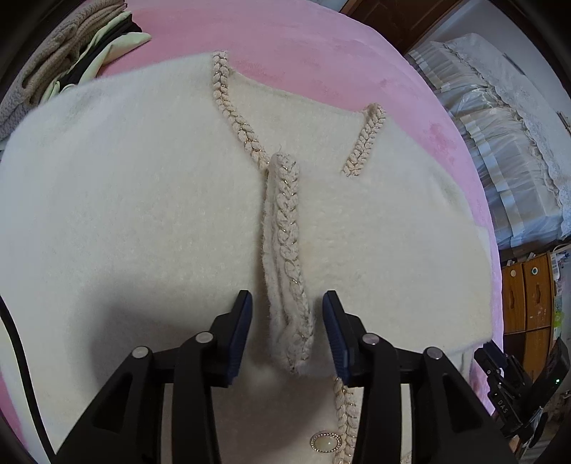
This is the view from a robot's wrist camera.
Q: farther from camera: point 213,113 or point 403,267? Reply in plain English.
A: It's point 403,267.
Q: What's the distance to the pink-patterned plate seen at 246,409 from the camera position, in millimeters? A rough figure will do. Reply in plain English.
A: I can't answer that: there isn't a pink-patterned plate in the photo.
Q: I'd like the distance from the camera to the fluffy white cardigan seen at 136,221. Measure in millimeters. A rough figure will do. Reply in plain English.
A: It's 102 mm away.
